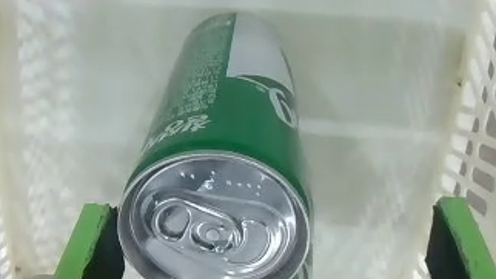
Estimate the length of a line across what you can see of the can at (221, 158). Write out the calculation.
Physical span ≈ 4.4 cm
Edges: (140, 158), (301, 158)
Span in pixels = 301 − 140 = 161 px
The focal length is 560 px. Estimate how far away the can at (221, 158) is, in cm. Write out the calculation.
Depth = focal length × physical span ÷ span in pixels = 560 × 4.4 ÷ 161 = 15.3 cm
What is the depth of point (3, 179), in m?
0.293
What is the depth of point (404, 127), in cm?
27.1
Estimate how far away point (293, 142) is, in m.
0.165
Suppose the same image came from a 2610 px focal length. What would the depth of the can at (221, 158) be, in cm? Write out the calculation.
Depth = focal length × physical span ÷ span in pixels = 2610 × 4.4 ÷ 161 = 71.3 cm
